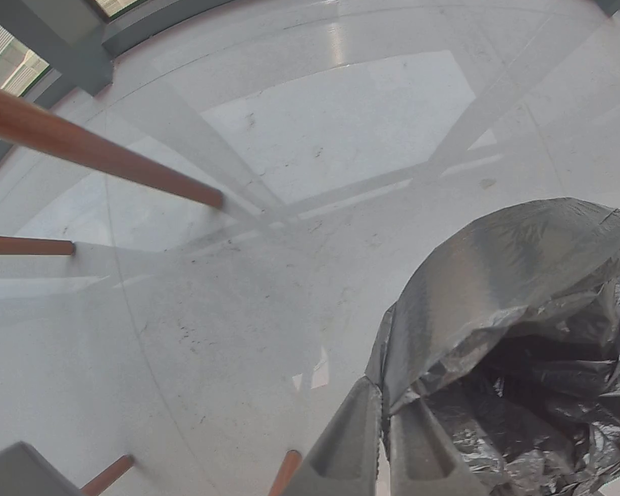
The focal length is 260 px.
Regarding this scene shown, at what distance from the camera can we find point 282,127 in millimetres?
413

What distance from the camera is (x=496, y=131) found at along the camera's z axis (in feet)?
1.21

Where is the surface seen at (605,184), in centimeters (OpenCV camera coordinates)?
(61.5, -14.2, 32.6)

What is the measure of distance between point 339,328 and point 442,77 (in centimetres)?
47.3

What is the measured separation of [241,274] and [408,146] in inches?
12.92

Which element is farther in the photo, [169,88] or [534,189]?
[169,88]

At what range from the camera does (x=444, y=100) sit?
0.38 metres

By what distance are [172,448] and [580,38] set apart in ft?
4.50

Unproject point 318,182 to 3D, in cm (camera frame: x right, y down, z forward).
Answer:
(1.1, -10.0, 39.7)

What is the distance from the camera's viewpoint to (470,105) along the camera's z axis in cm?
37.7

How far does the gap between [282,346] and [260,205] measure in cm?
21.3

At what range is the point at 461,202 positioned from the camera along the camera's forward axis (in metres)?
0.37

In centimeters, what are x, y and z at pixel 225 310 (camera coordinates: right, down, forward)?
(-13.0, 9.3, 39.9)

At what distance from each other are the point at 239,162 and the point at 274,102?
12.0cm

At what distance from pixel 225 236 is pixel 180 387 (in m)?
0.26

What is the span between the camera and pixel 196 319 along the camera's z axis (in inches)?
15.96

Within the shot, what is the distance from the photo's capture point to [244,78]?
43.2 centimetres

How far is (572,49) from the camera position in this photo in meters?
0.35

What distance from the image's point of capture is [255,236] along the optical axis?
40.2cm
